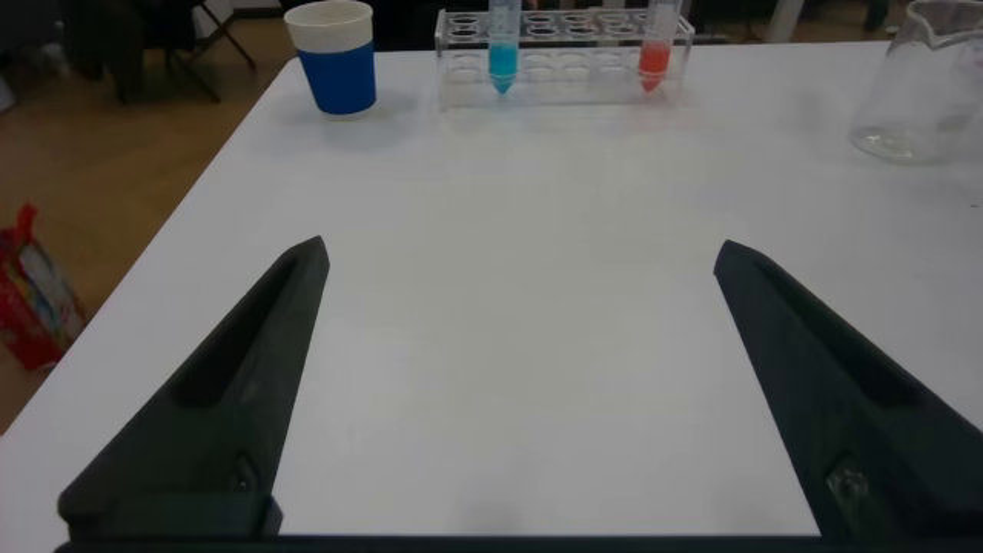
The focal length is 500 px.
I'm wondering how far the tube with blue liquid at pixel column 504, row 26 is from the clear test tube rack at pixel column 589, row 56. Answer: 154 millimetres
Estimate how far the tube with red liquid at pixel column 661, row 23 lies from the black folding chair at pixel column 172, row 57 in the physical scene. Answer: 2506 millimetres
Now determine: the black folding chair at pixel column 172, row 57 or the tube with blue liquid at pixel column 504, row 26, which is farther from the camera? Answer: the black folding chair
